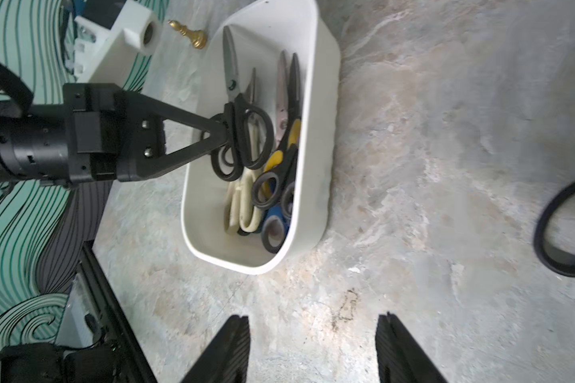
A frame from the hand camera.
**In the wrist camera, up or down from the end effector centerline, how far is the white storage box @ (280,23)? Give it in centimetres. Roughly is fine. Say it as you would aloud.**
Nine centimetres up

**If we only count the gripper's forward direction, how far is the white storage box from the fingertips? Give it in centimetres. Roughly is fine. Say it as you would aloud.**
Twenty-seven centimetres

**Give me the side offset to the white storage box, measured from the fingertips. Give it in centimetres. Roughly is fine. Say it as you would aloud.**
Three centimetres left

